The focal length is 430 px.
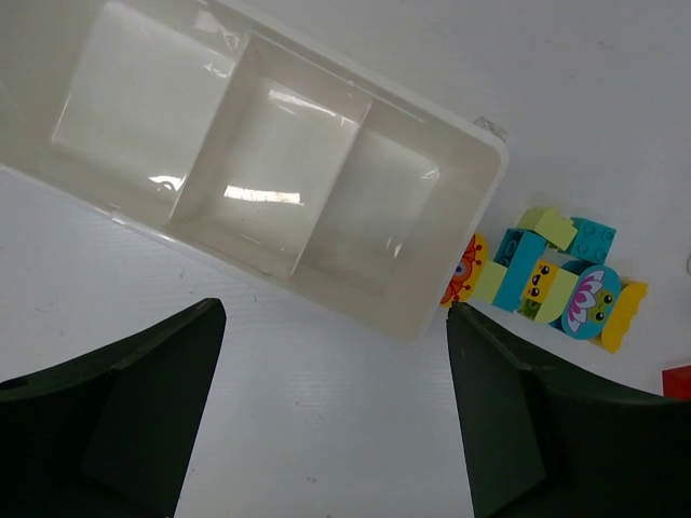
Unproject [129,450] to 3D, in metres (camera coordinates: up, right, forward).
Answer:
(-0.040, -0.046, 0.089)

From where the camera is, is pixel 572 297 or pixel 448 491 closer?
pixel 572 297

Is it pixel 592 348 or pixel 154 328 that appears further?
pixel 592 348

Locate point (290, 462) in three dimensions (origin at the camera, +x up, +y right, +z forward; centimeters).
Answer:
(-17.5, -4.8, 37.1)

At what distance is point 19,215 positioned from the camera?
328mm

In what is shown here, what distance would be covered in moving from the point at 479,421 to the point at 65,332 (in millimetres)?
354

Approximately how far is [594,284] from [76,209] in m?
0.41

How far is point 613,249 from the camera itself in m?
0.36

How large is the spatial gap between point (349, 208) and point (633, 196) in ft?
0.80

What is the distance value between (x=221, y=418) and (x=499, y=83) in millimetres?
361

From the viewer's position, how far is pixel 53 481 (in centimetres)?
7.0

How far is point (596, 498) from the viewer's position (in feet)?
0.20

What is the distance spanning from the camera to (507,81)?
340 mm

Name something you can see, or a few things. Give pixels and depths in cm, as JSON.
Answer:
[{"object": "wider container", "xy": [269, 151], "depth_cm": 33.3}]

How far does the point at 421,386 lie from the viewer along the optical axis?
1.212ft

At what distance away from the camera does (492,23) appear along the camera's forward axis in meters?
0.33

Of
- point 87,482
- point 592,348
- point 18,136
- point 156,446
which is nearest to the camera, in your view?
point 87,482

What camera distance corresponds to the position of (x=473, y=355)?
0.367 feet
